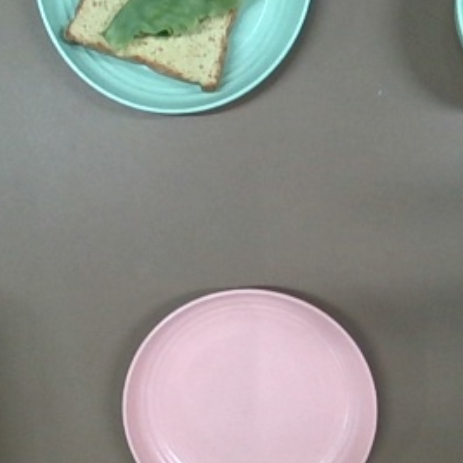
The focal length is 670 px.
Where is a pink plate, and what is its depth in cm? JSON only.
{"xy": [248, 389], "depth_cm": 54.3}
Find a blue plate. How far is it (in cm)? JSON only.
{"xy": [276, 7], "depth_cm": 48.7}
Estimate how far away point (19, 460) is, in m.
0.565
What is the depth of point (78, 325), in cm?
54.4
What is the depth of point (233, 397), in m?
0.545
